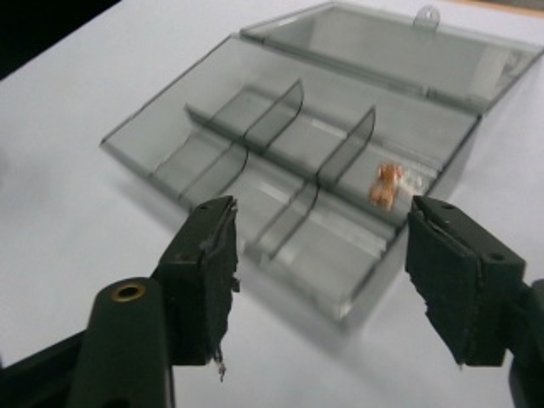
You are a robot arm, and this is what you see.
For this image, determine the depth of the spot at (119, 209). [cm] No need to be exact.
Approx. 26 cm

Does the lid at pixel (395, 51) or the spot at (298, 257) sit farther from the camera?
The lid at pixel (395, 51)

Where along the depth axis is the spot at (255, 243), counting from the camera, in cm? No need to be exact.
Approx. 22 cm

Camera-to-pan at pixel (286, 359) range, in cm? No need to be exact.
No pan in view

